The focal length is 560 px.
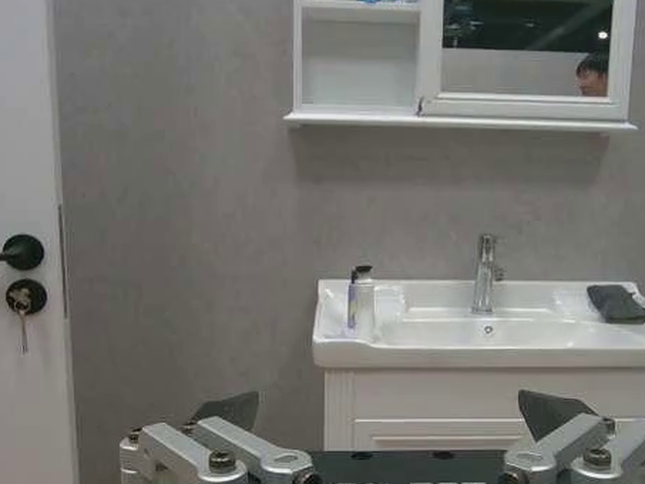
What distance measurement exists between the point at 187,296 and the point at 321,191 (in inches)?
16.50

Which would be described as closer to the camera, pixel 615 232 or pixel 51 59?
pixel 51 59

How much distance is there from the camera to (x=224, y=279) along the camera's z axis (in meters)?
1.395

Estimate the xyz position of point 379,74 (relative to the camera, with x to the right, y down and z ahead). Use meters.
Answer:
(0.137, -0.398, 1.349)

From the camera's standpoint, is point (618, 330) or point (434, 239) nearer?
point (618, 330)

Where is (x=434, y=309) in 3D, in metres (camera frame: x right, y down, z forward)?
(0.273, 0.163, 1.339)

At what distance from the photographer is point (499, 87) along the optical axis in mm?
1276

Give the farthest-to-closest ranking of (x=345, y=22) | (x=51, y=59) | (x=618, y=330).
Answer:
(x=345, y=22), (x=618, y=330), (x=51, y=59)

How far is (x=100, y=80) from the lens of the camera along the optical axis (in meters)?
1.372

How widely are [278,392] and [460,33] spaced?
3.148 feet

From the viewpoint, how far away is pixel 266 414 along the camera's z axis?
1422 millimetres

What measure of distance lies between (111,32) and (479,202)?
0.957m

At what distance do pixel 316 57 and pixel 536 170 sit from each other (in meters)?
0.592

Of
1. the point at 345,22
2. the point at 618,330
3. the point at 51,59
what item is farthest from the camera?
the point at 345,22

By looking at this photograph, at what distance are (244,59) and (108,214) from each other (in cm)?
49.2

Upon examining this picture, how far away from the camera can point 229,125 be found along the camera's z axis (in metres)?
1.365

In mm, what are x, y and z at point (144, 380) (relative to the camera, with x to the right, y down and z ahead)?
(-445, 349, 1422)

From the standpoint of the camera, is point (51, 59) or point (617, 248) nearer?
point (51, 59)

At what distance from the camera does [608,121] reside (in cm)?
121.8

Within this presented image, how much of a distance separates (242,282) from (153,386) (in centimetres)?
35.2

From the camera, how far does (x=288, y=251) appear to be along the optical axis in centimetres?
138.3

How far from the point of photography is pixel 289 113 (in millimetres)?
1358

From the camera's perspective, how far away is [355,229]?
137.3 centimetres
